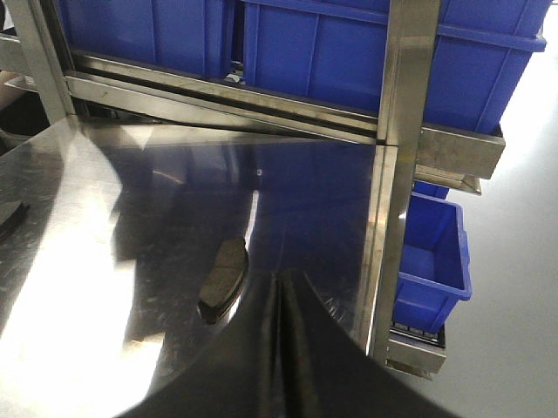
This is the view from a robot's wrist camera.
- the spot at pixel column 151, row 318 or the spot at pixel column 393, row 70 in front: spot at pixel column 151, row 318
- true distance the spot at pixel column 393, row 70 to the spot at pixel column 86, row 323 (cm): 50.0
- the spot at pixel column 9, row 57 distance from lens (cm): 84.4
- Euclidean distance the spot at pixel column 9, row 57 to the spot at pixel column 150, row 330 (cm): 71.8
